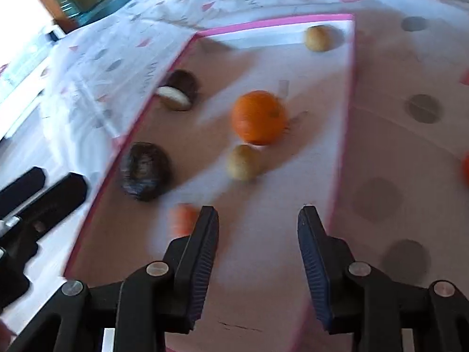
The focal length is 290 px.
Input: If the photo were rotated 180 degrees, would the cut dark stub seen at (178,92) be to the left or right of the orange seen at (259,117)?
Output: right
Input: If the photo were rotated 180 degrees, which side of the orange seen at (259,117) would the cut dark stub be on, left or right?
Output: right
